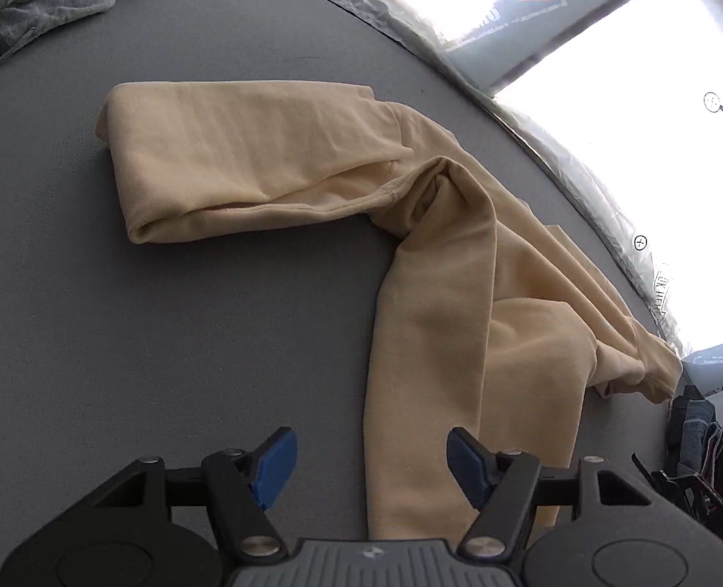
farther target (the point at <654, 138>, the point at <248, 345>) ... the point at <654, 138>
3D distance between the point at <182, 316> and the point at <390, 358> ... 5 in
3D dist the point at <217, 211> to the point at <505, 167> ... 14 in
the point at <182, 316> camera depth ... 7 in
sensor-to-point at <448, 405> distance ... 8 in
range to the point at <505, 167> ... 16 in
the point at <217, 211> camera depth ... 7 in
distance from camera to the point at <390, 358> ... 8 in
